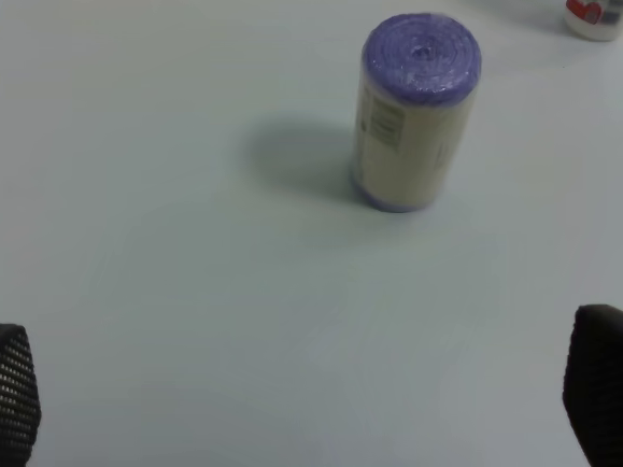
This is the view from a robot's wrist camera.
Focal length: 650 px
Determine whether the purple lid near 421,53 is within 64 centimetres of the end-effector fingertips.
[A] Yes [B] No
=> A
